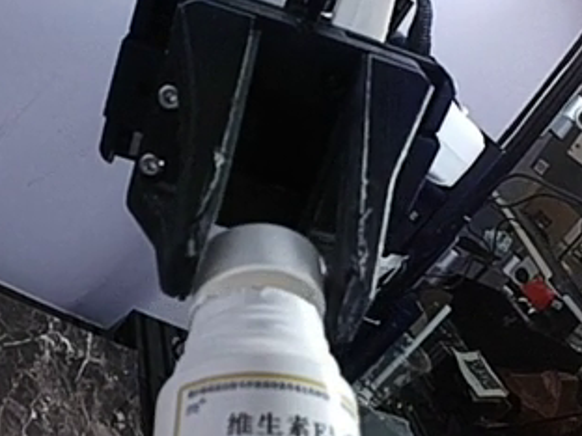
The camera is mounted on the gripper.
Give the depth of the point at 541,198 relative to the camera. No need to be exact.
Approximately 0.90 m.
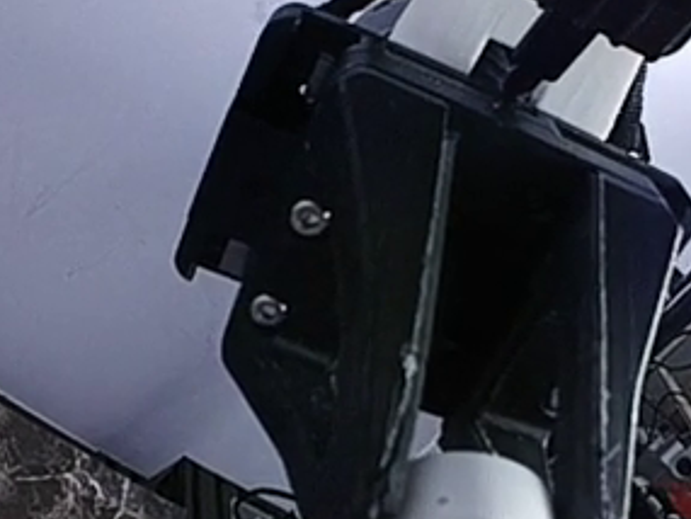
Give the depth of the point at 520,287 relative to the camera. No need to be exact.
Approximately 0.17 m.
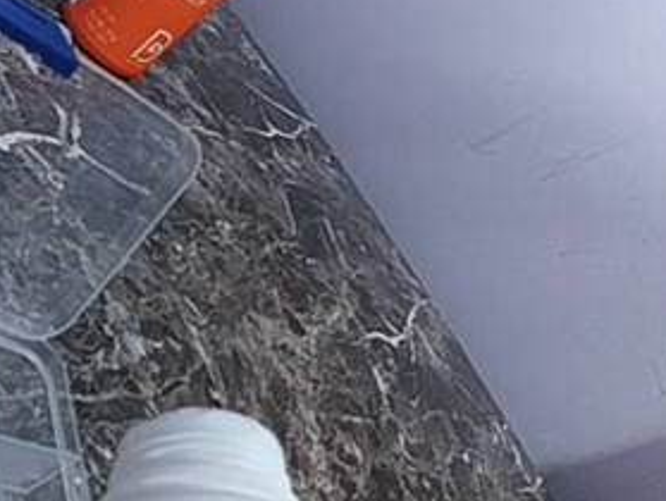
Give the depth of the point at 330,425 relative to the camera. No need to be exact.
Approximately 0.35 m.
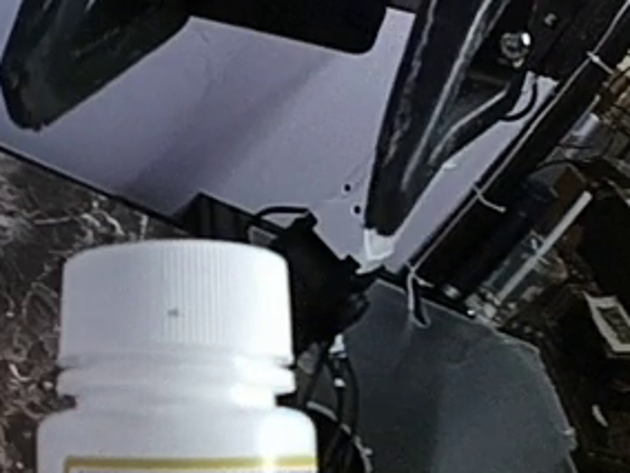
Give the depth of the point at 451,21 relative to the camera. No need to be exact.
Approximately 0.12 m.
